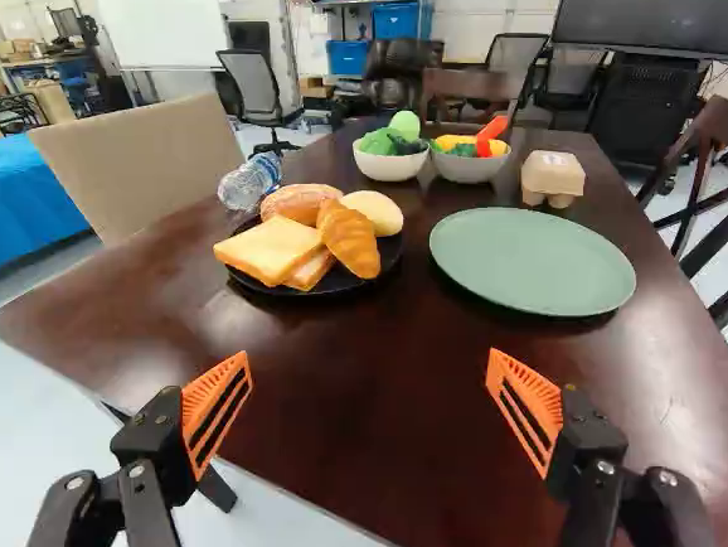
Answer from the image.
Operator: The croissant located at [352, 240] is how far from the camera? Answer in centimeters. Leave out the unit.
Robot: 35.7
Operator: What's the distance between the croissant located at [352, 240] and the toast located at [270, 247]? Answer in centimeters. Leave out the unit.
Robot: 10.6
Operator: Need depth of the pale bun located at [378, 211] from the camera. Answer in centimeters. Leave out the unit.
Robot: 43.9
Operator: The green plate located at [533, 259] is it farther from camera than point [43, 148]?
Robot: no
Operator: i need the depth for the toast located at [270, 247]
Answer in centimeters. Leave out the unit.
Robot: 37.8
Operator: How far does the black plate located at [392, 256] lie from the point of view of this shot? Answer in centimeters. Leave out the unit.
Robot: 41.6
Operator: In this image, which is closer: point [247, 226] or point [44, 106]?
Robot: point [247, 226]
